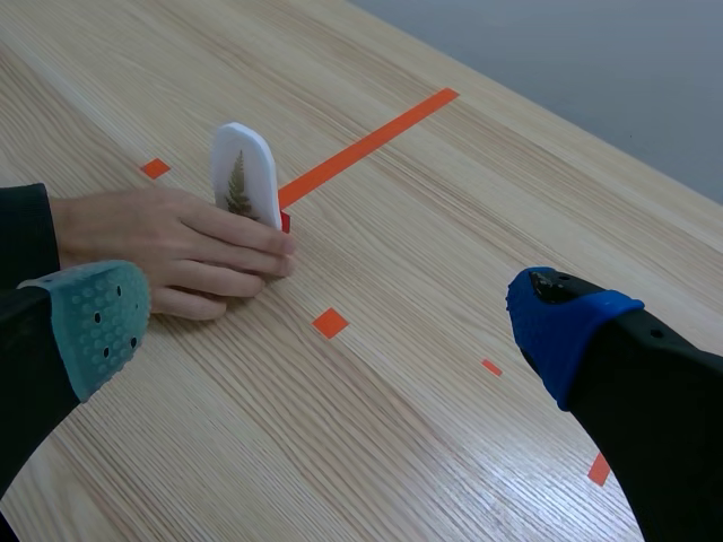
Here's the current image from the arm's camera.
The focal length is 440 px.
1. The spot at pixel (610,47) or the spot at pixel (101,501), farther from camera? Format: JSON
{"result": "spot at pixel (610,47)"}
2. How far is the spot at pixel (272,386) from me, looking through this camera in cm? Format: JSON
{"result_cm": 29.0}
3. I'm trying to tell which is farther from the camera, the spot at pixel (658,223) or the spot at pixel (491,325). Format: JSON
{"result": "spot at pixel (658,223)"}
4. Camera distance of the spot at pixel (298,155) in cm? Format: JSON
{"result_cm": 42.2}
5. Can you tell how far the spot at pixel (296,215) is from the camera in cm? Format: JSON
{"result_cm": 37.8}
